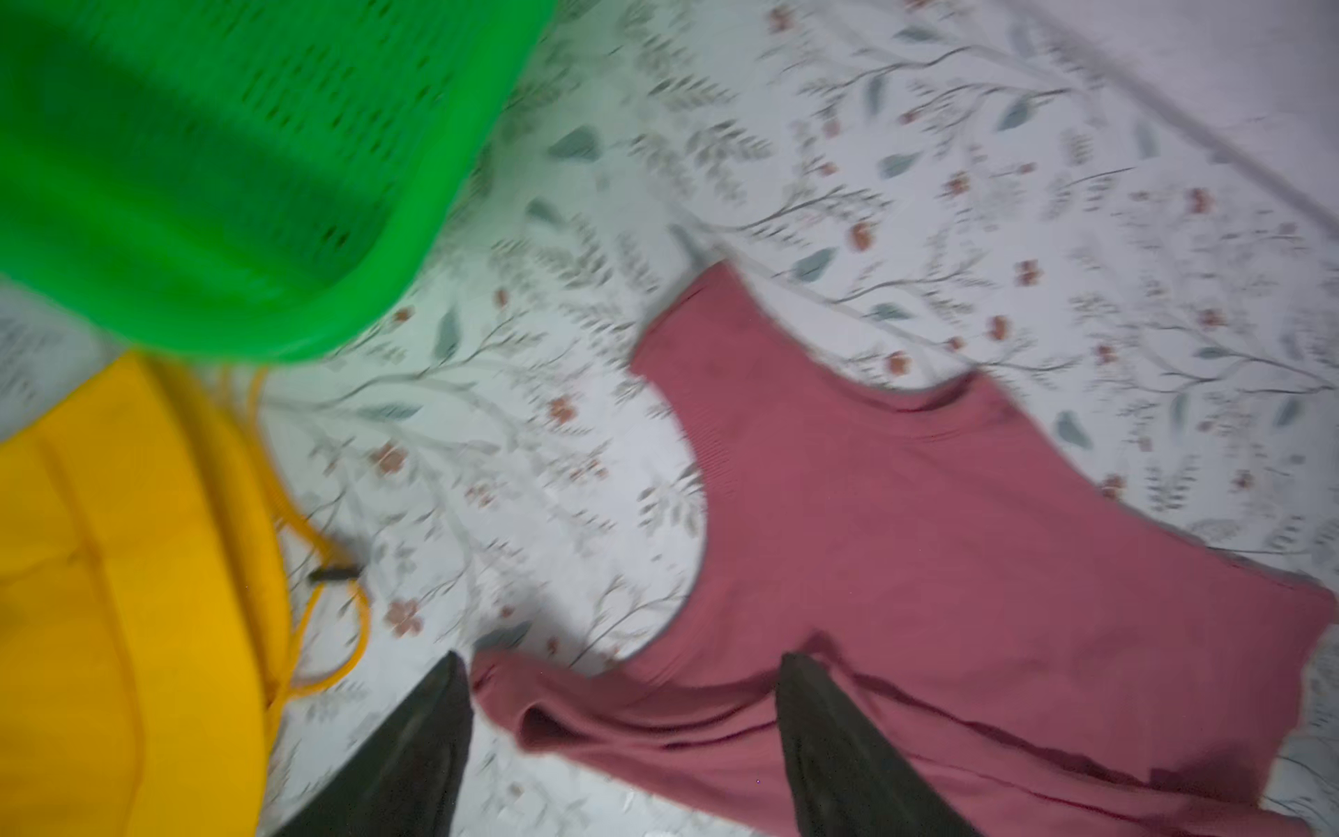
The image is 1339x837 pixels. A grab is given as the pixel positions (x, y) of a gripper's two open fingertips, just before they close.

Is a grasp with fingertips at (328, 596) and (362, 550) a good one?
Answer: Yes

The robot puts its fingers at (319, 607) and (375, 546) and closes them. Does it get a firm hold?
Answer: Yes

